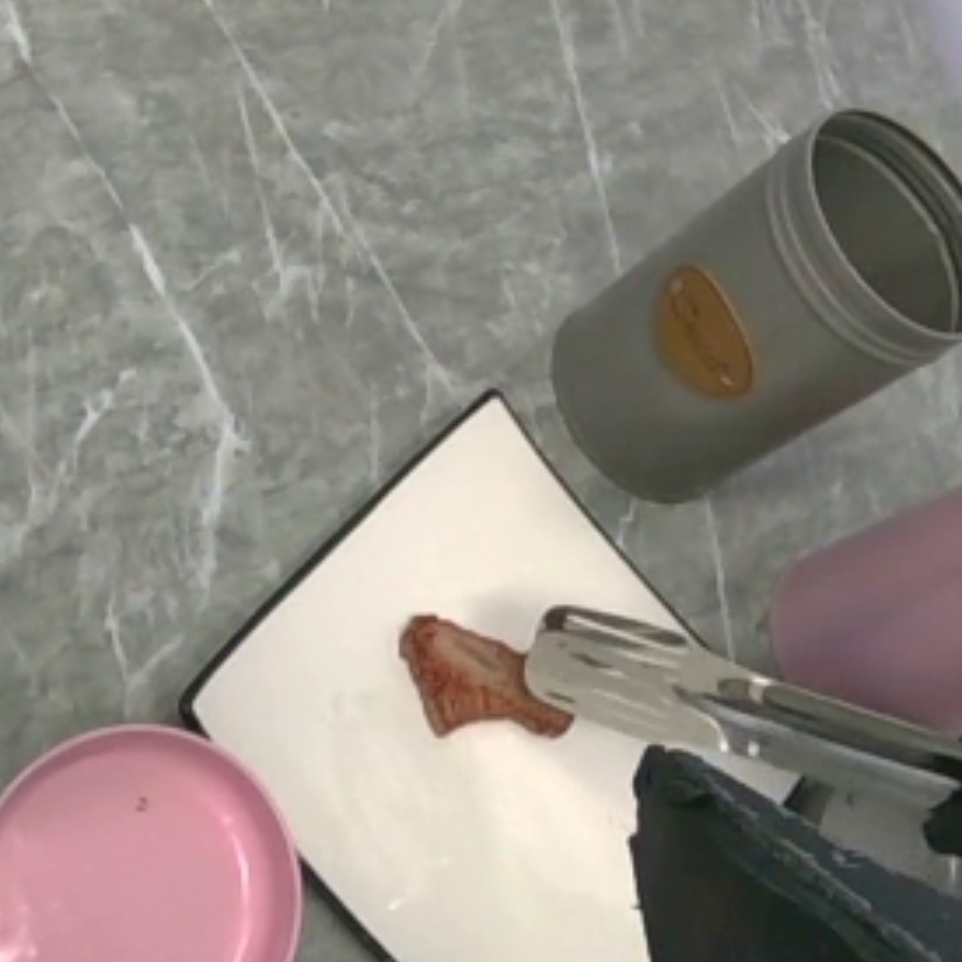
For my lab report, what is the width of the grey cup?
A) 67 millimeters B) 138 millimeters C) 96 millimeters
C

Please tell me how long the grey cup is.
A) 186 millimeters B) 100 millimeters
A

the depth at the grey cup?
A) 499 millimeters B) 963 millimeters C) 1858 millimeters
A

